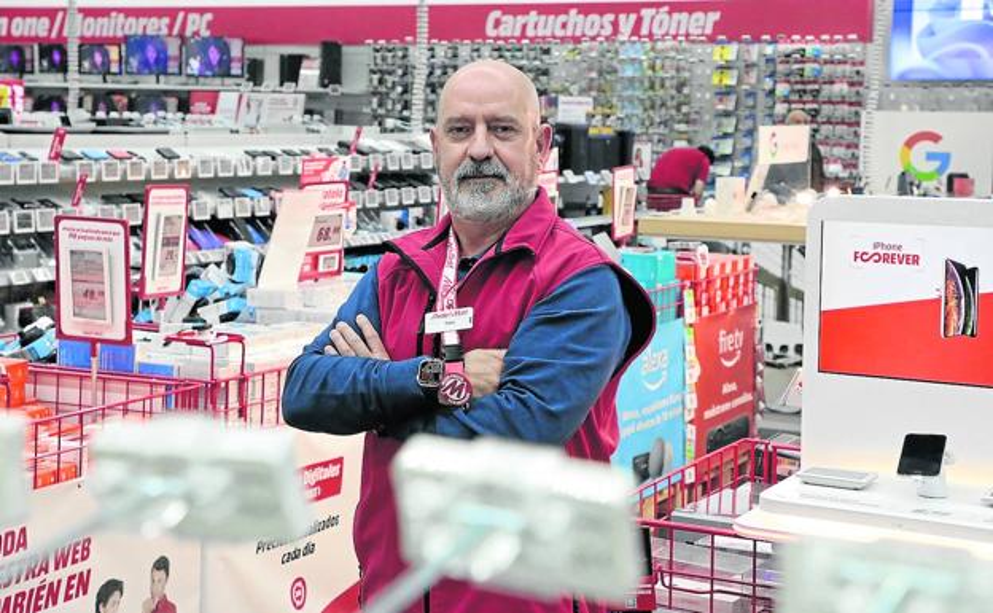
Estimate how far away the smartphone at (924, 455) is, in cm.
251.0
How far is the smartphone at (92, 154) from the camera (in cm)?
727.1
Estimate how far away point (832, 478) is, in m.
2.527
